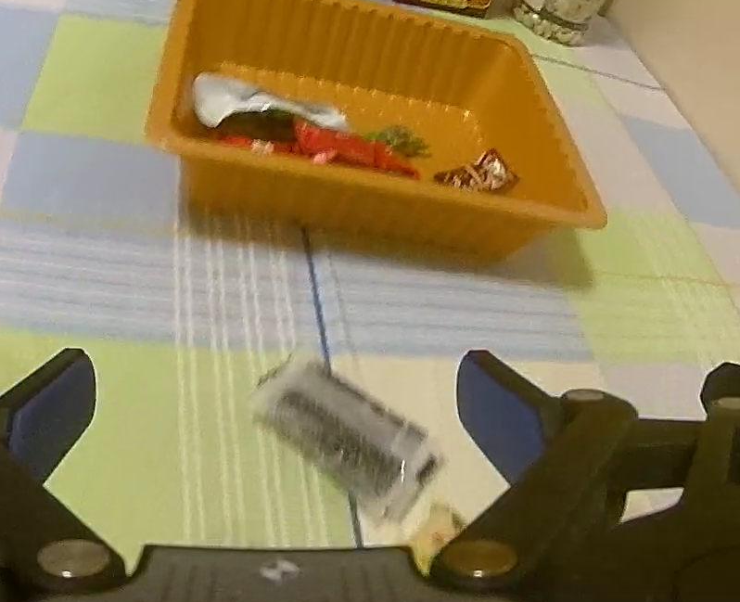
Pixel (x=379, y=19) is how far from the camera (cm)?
48.7 cm or so.
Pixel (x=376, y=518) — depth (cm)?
I'd say 30.9 cm.
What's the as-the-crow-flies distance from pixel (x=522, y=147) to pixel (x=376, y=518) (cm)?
Close to 29.0 cm.
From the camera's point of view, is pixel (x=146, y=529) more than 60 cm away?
no
